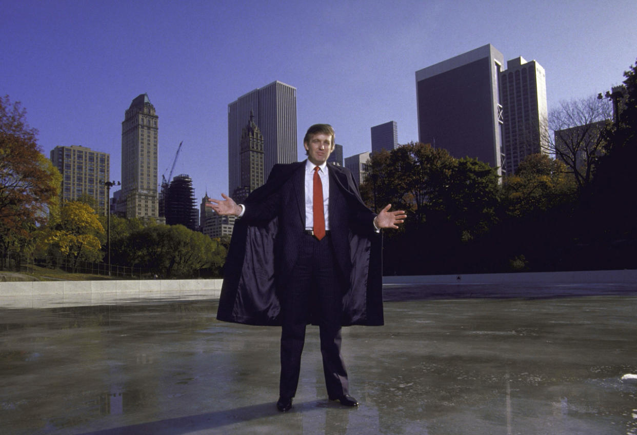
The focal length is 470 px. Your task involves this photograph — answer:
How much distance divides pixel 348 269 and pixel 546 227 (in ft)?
116

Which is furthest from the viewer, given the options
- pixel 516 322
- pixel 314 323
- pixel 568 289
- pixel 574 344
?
pixel 568 289

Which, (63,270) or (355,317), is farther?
(63,270)

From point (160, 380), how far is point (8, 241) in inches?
1550

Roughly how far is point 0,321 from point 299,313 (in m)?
8.63

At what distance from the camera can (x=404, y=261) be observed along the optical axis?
135 feet

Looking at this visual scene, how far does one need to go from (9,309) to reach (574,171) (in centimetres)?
3464

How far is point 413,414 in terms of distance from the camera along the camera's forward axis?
9.13ft

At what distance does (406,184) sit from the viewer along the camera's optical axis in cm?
4303

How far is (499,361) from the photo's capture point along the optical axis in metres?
4.45

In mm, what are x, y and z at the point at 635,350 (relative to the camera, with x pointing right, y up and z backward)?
(3248, -1365, -4863)

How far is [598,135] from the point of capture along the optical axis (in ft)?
116

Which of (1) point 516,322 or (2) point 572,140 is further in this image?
(2) point 572,140

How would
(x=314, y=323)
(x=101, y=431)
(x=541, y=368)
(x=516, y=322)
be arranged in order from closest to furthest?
(x=101, y=431) < (x=314, y=323) < (x=541, y=368) < (x=516, y=322)

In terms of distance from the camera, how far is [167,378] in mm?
3904

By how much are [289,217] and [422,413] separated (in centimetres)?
150

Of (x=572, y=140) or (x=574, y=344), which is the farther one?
(x=572, y=140)

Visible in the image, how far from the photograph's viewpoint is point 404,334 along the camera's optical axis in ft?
21.4

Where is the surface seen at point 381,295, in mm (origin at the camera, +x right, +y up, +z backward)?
(467, -581, -3523)

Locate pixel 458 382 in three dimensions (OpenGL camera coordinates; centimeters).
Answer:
(107, -126, -363)

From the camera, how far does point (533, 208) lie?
1436 inches

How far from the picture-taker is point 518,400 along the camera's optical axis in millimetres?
3068

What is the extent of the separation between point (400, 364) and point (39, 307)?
1261 cm
